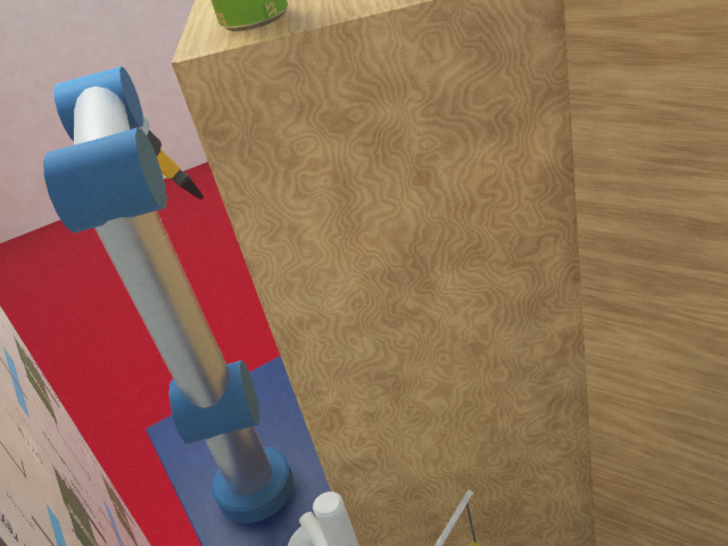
Which of the spot at pixel column 555, row 485 and the spot at pixel column 92, row 502 is at the greater distance from the camera? Tell me briefly.
The spot at pixel column 92, row 502 is the more distant one.

What distance is the spot at pixel column 233, row 470 from the camera at? A rough figure will do. Tell me briefly.
Close to 1.05m.

Estimate how far from the lens the spot at pixel column 172, row 408 is. A rough figure will do. Tell me briefly.
Looks like 0.97m.

